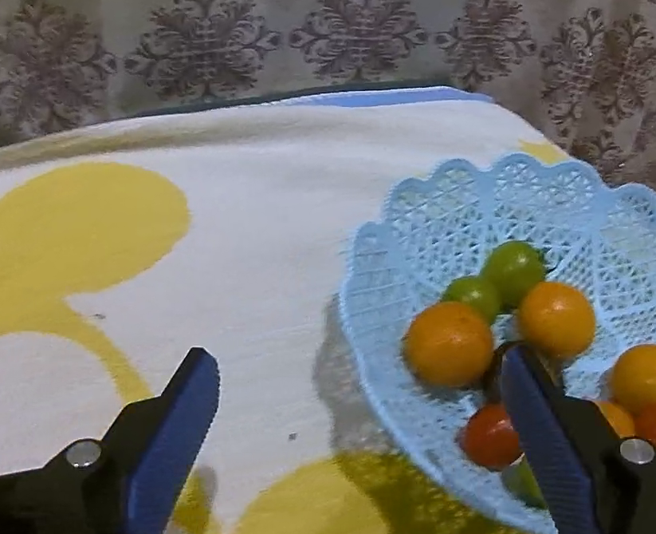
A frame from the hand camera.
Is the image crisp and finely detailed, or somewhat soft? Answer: The image is somewhat soft, with fine details looking a little smeared.
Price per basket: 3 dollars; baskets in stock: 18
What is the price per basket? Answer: 3 dollars
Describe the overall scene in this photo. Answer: A basket of round orange, red and green produce sits on the right of a surface covered with a white and yellow patterned cloth. Two dark gripper fingers reach in from the bottom of the view, one of them in front of the basket. Behind the surface hangs a beige fabric with an ornate brown pattern.
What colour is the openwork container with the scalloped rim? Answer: It is light blue.
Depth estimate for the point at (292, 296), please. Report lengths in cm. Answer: 25.6cm.
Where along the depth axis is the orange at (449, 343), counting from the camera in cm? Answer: 19.7cm.
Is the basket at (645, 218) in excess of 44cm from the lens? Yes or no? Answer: No.
